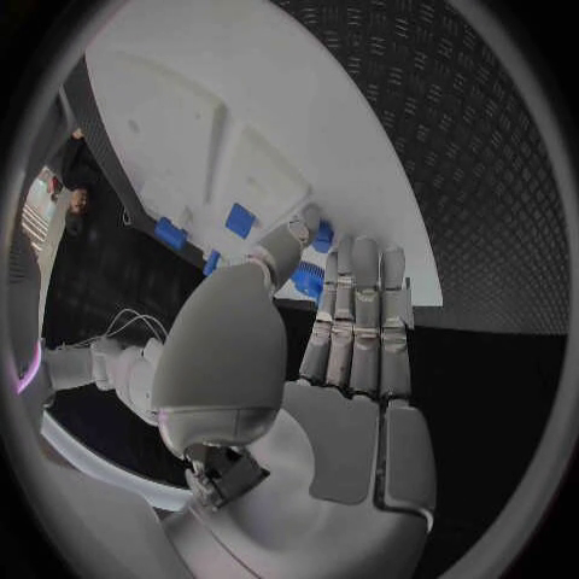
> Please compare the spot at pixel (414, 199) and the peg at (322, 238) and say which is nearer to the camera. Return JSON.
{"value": "spot at pixel (414, 199)"}
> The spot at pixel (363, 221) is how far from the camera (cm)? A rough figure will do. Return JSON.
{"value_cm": 10}
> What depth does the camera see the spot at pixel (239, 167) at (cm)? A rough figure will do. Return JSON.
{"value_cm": 9}
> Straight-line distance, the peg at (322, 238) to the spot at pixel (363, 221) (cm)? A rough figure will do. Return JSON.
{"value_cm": 3}
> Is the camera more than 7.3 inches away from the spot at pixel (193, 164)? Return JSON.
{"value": false}
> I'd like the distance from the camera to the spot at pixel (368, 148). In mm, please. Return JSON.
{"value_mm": 64}
